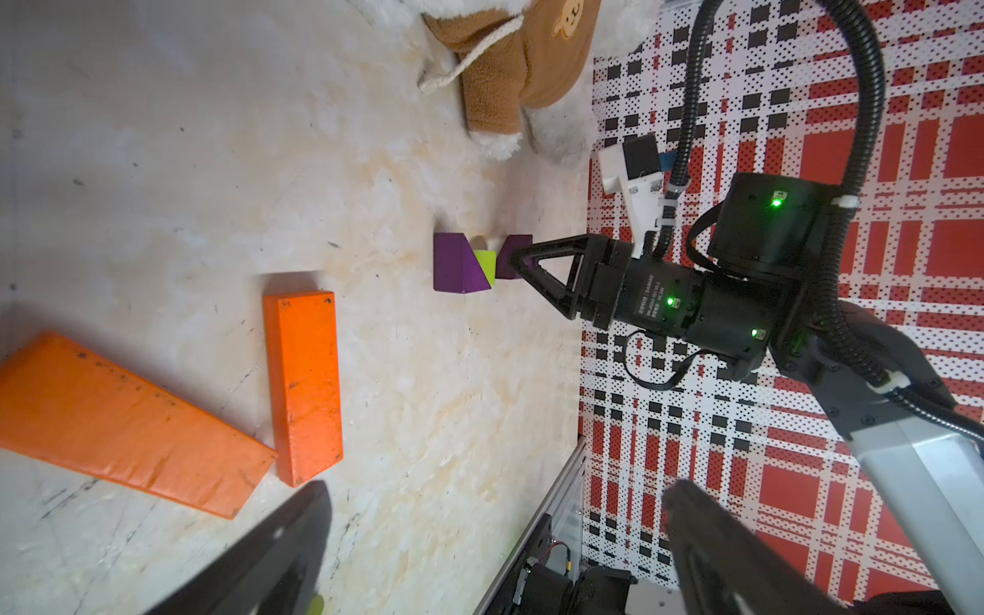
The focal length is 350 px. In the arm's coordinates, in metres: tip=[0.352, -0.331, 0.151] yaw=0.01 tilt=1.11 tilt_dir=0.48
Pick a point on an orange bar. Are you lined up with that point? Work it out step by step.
Orange bar: pixel (87, 417)
Going straight down, the gripper lands at: (242, 414)
Offset right in the picture ~ -0.050 m
Offset up in the picture ~ 0.016 m
Picture right, in the arm's axes = (cos(yaw), sin(yaw)) = (cos(0.01), sin(0.01)) = (1.000, 0.010)
Picture up, in the arm's axes = (-sin(yaw), cos(yaw)) = (-0.010, 1.000)
Move = offset right * picture right + offset up * picture up = -0.050 * (1.000, 0.010) + 0.016 * (-0.010, 1.000) = (-0.050, 0.015) m
Target = tip + move = (0.352, -0.331) + (-0.050, 0.015) = (0.302, -0.316) m
Length of the move = sqrt((-0.050)**2 + 0.015**2) = 0.052 m
Lined up (within 0.02 m)? 0.052 >= 0.02, so no
